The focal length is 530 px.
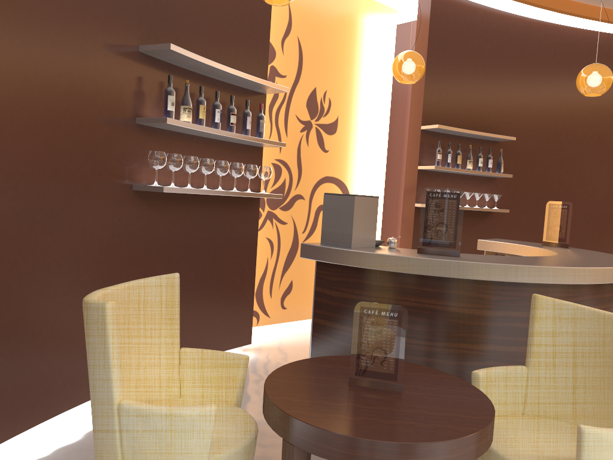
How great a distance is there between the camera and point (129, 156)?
3.32 metres

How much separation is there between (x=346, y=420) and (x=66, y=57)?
7.66ft

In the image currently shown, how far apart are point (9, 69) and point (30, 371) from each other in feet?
4.94

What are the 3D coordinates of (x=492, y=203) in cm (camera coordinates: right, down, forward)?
(231, -32, 661)

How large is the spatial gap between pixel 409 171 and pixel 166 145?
327cm

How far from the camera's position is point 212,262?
13.6 feet

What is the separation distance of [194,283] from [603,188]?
5812 millimetres

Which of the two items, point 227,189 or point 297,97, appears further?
point 297,97

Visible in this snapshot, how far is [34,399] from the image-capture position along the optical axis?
2.79 metres

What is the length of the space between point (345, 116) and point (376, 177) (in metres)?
0.91

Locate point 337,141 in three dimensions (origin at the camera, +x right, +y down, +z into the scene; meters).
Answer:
(0.37, -1.03, 6.17)

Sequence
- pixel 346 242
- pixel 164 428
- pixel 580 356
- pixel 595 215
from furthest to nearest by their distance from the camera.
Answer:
pixel 595 215 → pixel 346 242 → pixel 580 356 → pixel 164 428

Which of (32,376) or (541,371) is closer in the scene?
(541,371)

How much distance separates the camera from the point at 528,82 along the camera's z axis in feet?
21.9

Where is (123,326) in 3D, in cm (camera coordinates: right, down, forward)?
(-77, 40, 222)

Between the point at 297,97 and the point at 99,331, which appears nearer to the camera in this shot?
the point at 99,331

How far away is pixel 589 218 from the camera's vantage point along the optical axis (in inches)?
279

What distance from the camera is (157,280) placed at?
238 cm

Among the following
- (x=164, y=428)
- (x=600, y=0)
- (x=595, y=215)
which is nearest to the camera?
(x=164, y=428)

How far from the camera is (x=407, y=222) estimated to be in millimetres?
6097

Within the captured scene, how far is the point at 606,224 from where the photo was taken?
7150 mm

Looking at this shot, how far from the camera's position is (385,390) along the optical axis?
81.0 inches

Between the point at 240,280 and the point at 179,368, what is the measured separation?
202 centimetres
